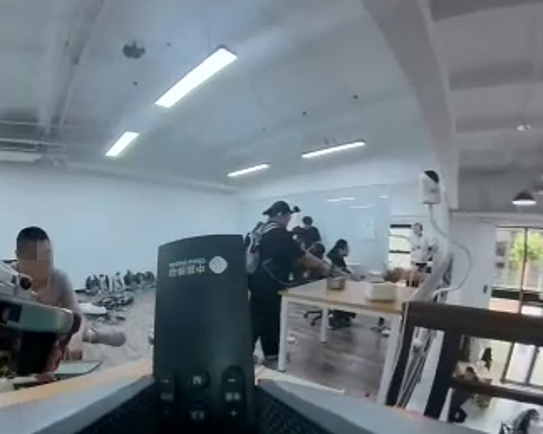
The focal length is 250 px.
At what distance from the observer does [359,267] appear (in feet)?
17.00

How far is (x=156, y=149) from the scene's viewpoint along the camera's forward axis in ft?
17.97

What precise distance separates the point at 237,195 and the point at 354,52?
469.4cm

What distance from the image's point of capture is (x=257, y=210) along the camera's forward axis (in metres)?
6.37

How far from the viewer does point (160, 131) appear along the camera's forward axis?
5.08m

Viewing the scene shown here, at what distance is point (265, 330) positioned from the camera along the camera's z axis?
228.6 centimetres

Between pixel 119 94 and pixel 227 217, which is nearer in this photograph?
pixel 119 94

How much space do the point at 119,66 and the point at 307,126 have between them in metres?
3.85

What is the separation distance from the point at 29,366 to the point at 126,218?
569.9cm

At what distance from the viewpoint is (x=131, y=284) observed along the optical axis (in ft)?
16.01

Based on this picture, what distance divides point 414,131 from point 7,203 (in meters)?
7.97

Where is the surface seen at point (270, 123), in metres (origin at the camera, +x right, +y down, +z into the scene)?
(0.025, -1.994, 5.390)

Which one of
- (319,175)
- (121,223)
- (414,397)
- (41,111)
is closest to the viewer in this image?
(414,397)

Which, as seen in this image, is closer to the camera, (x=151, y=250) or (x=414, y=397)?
(x=414, y=397)

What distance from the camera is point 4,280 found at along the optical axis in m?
0.19

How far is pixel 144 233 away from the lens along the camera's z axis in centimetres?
536.4

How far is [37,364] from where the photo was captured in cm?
18.0

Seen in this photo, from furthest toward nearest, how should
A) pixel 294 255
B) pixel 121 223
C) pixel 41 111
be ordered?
pixel 121 223 → pixel 41 111 → pixel 294 255

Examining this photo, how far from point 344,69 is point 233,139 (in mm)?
3244

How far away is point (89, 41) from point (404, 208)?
5654 millimetres

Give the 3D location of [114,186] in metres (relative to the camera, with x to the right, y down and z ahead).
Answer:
(-3.410, -0.776, 4.919)

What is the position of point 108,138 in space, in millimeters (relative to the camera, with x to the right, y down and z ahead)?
(-3315, -1789, 4556)

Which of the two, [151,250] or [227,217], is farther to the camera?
[227,217]
